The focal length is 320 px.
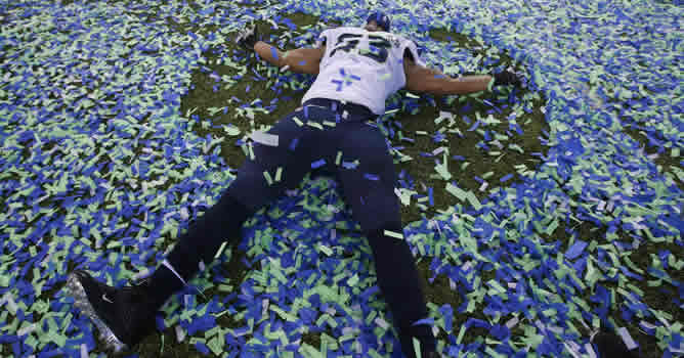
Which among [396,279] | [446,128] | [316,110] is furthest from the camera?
[446,128]

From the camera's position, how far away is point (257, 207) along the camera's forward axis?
98.3 inches

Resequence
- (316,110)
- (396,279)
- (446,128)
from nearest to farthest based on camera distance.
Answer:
1. (396,279)
2. (316,110)
3. (446,128)

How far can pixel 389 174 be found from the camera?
8.38 ft

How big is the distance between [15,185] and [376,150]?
3506 millimetres

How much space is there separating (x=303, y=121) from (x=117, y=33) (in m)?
4.23

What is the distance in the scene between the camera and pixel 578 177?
122 inches

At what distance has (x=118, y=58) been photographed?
15.0ft

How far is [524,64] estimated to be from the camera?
14.2 ft

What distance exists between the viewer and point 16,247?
2723mm

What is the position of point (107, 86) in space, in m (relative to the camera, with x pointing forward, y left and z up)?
(4.16, 3.01, 1.19)

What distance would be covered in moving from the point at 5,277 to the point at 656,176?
18.9 ft

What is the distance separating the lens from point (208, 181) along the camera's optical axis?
312 centimetres

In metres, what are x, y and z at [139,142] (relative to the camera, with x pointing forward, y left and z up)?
(3.48, 2.17, 0.39)

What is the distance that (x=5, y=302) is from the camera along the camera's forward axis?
7.99ft

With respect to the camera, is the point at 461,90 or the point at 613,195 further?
the point at 461,90

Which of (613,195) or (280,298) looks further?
(613,195)

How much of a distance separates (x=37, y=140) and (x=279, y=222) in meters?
2.97

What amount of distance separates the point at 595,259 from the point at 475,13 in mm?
4274

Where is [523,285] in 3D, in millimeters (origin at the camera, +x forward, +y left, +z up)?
(2479, -1389, -818)

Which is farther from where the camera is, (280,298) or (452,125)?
(452,125)

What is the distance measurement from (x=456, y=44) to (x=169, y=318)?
4.76 metres

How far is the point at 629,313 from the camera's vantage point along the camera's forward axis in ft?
7.70
